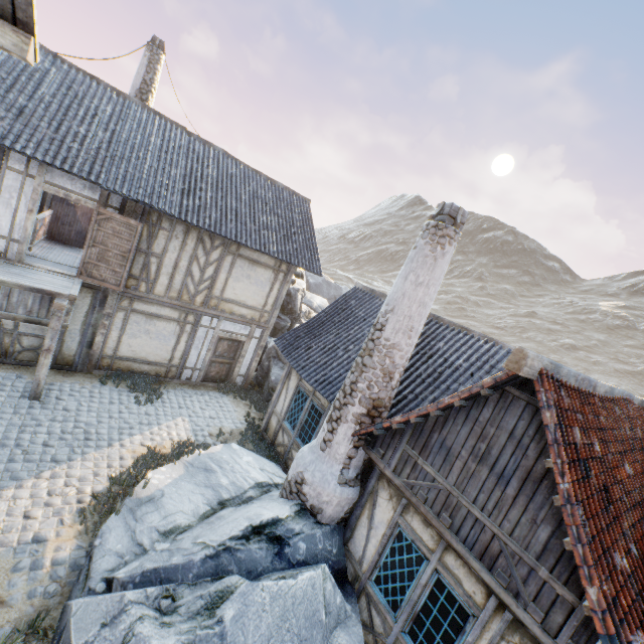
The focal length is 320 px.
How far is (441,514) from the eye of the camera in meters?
5.06

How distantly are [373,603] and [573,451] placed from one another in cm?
440

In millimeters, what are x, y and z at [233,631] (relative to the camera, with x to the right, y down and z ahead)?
(-1119, 3934, 4094)

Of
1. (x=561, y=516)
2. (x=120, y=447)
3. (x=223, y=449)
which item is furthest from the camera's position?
(x=223, y=449)

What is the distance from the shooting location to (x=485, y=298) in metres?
75.2

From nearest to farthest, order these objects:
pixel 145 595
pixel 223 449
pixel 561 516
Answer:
pixel 561 516
pixel 145 595
pixel 223 449

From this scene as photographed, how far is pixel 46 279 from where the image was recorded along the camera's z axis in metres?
8.55

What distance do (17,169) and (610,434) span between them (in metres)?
14.2

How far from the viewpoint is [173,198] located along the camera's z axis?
10.0 metres

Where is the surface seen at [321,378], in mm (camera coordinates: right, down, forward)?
(-14, 1593, 9023)

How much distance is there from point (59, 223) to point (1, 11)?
12.0m

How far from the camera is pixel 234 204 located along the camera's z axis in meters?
11.9

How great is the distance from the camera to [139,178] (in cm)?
959

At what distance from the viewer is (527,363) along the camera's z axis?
13.0ft

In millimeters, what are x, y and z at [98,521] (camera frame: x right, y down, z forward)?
(-4166, 3717, 5992)

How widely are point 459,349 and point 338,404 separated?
138 inches

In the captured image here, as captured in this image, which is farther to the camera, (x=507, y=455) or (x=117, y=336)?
(x=117, y=336)

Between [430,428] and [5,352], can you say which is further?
[5,352]

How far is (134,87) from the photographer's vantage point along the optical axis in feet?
44.1

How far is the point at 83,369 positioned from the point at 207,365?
3.97 m

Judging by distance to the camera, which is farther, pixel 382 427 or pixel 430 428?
pixel 382 427

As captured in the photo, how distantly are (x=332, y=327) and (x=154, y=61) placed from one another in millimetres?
13496

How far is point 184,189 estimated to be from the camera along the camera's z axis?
34.7ft
